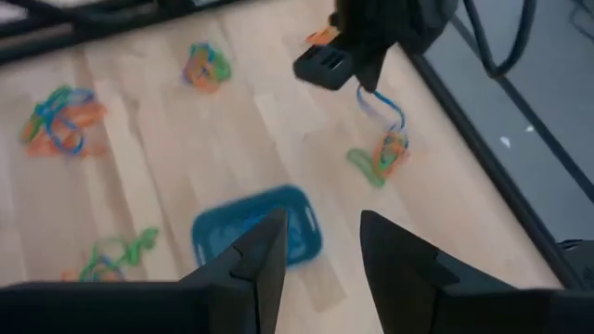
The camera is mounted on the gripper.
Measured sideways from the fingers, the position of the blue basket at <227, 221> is 11 centimetres left.
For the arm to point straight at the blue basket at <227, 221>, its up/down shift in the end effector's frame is 16 centimetres down.
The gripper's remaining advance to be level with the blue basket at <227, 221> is 28 centimetres.
